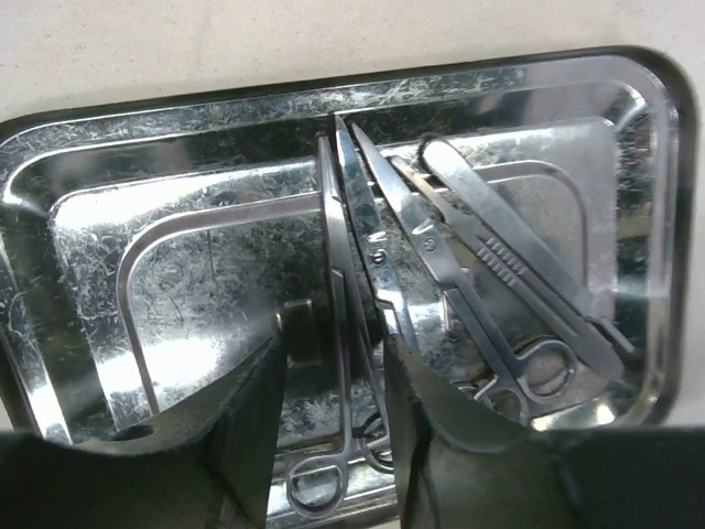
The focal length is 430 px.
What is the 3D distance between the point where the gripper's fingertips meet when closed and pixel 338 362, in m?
0.014

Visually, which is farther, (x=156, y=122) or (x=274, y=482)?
(x=274, y=482)

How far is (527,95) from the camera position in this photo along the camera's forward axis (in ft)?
0.487

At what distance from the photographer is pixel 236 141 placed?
5.35 inches

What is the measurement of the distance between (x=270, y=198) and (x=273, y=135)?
0.020 metres

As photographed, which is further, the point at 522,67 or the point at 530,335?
the point at 530,335

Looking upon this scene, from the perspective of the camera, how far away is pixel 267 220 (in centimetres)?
14.3

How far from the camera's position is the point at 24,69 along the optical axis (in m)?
0.123

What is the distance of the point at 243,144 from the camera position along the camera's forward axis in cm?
13.6

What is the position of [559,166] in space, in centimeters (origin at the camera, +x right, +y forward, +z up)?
(7.3, 15.6, 3.7)

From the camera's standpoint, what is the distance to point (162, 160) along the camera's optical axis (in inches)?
5.25

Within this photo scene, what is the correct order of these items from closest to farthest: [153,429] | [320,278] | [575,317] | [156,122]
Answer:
[153,429] < [156,122] < [320,278] < [575,317]

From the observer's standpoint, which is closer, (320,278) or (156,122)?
(156,122)

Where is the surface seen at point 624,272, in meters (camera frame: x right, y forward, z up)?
(0.106, 0.170, -0.002)

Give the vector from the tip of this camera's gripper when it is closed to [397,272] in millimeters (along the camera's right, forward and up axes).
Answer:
(22, 5, 23)

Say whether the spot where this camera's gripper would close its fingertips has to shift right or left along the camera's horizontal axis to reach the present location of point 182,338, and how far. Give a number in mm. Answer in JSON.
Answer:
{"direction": "left", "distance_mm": 53}

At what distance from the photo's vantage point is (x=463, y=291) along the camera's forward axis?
15.8 centimetres

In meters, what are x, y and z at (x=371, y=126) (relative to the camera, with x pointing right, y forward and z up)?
(0.004, 0.143, 0.047)

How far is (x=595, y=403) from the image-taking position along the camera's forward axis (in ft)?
0.599

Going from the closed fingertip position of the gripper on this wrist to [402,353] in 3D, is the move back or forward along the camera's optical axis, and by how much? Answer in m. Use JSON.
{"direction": "back", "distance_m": 0.028}

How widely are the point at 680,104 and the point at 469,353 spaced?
0.396 feet

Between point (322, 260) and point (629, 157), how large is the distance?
4.79 inches

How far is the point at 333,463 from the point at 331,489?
1.2cm

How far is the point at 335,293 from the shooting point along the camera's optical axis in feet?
0.497

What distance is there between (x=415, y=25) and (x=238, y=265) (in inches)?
3.84

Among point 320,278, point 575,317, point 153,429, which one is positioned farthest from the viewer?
point 575,317

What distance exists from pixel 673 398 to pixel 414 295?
0.133 metres
